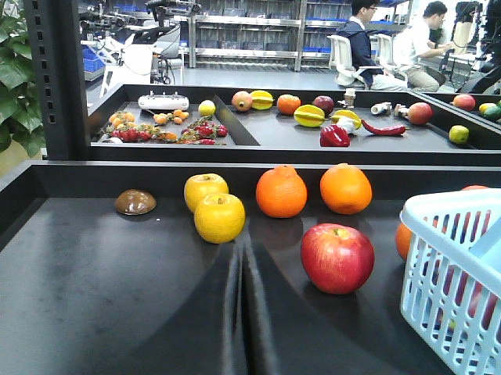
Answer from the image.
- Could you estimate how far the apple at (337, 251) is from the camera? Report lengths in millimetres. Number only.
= 499
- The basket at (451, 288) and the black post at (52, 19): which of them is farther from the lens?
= black post
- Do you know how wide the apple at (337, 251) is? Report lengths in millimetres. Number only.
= 93
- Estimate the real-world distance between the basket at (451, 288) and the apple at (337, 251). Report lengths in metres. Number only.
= 0.138
